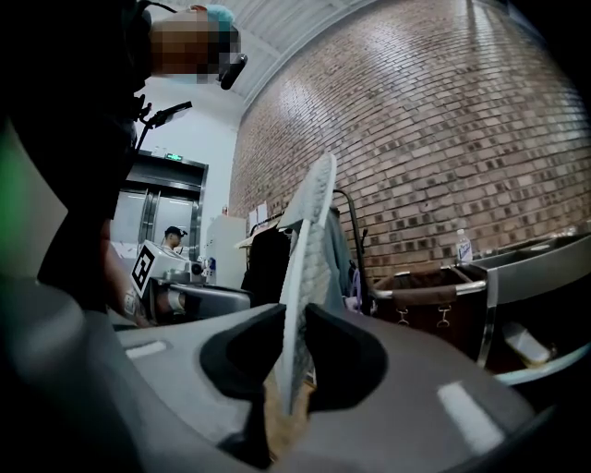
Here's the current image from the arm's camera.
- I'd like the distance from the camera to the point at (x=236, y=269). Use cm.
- About 175 cm from the camera.
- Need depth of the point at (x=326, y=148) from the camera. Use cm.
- Its depth is about 105 cm.
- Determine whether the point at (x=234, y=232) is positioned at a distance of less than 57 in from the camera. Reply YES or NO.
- NO
